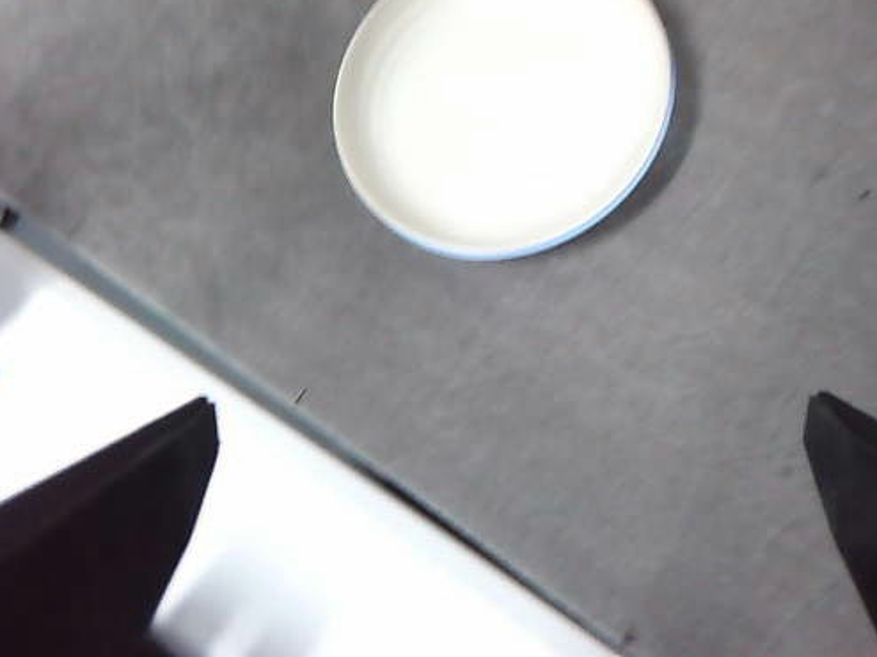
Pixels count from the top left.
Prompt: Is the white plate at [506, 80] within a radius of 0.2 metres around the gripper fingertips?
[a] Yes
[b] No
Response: b

